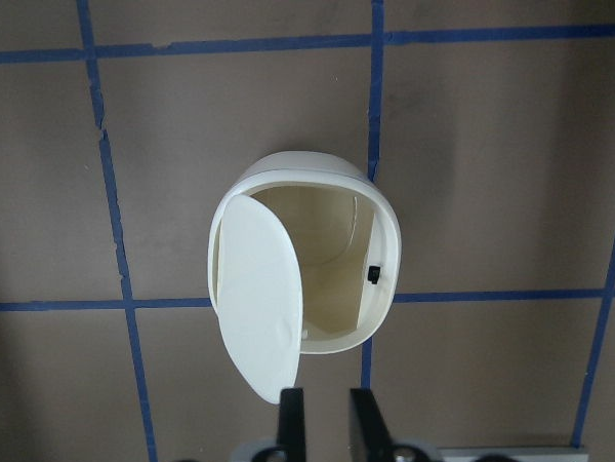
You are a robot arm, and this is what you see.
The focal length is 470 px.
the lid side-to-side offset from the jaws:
Left 3.1 cm
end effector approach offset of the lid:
11.0 cm
